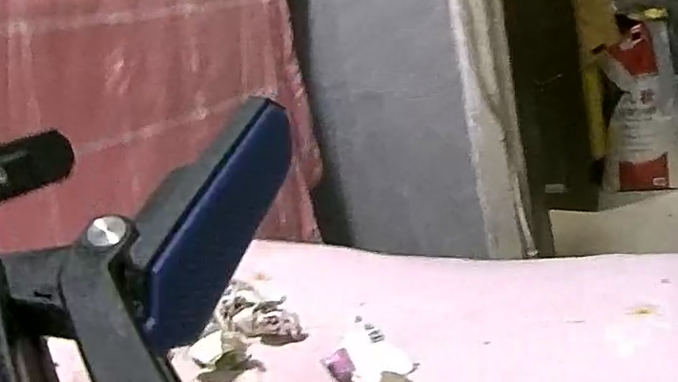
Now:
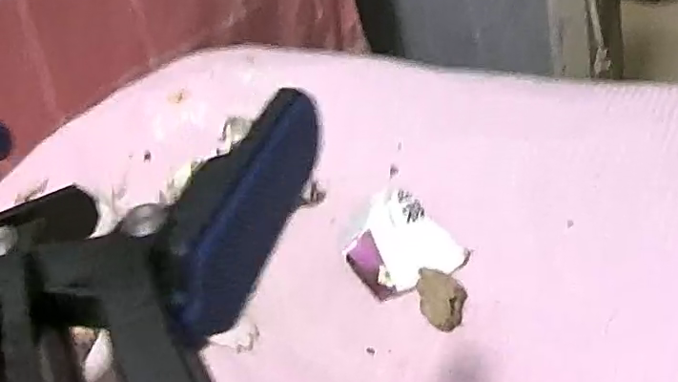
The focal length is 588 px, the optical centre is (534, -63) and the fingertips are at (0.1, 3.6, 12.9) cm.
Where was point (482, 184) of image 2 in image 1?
[425, 323]
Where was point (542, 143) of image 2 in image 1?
[468, 297]
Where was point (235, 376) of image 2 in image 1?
out of view
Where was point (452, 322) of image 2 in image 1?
out of view
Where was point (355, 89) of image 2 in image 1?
[324, 266]
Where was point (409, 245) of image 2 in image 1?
[374, 357]
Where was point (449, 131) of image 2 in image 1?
[398, 292]
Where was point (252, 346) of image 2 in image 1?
out of view
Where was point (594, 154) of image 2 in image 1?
[506, 301]
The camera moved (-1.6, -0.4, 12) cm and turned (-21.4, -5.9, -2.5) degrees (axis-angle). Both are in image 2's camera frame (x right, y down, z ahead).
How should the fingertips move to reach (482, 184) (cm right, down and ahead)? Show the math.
In image 1: (425, 323)
Lens distortion: too large to triangulate
Estimated depth ≈ 24.5 cm
Right of the camera ≈ -2.3 cm
Down from the camera ≈ 11.0 cm
From the fingertips = (right, down, depth) - fingertips = (-2.3, 11.0, 24.5) - (0.1, 3.6, 12.9) = (-2.4, 7.4, 11.6) cm
Between the fingers? no
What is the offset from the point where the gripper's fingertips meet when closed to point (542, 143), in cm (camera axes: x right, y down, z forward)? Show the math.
In image 1: (468, 297)
Lens distortion: too large to triangulate
Estimated depth ≈ 26.8 cm
Right of the camera ≈ 0.4 cm
Down from the camera ≈ 9.8 cm
From the fingertips = (right, down, depth) - fingertips = (0.4, 9.8, 26.8) - (0.1, 3.6, 12.9) = (0.3, 6.2, 13.9) cm
Between the fingers? no
